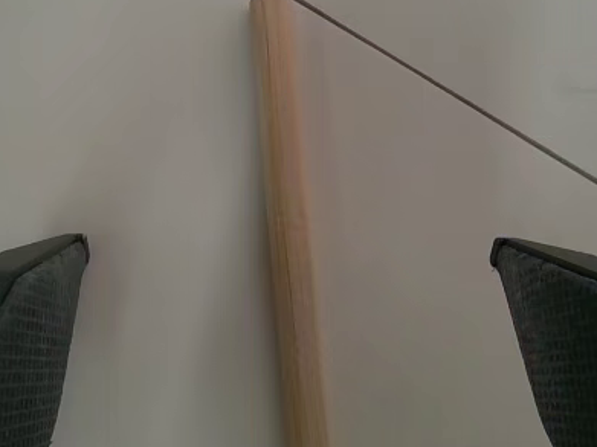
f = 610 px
The stick at (284, 299) is how far from the camera?
a. 3 in
b. 5 in
c. 7 in
b

What's the z-distance of pixel (112, 321) from the camera?
a. 3 in
b. 1 in
c. 2 in
d. 4 in
d

Estimate the camera's range to pixel (43, 229).
a. 4 in
b. 2 in
c. 16 in
d. 8 in
a

Is the camera more than 7.1 in away from pixel (321, 331)?
a. No
b. Yes
a

How far is pixel (527, 107) from where the picture was taken?
a. 6 in
b. 22 in
c. 11 in
d. 43 in
a

Which sits in front relative to the camera, pixel (191, 217) or pixel (80, 278)?
a. pixel (191, 217)
b. pixel (80, 278)
b

Quick check: how far is the stick at (284, 299) from pixel (527, 107), in inches? A rough figure will do.
3 in

What's the camera's distance to pixel (89, 229)?
a. 4 in
b. 15 in
c. 8 in
d. 27 in
a

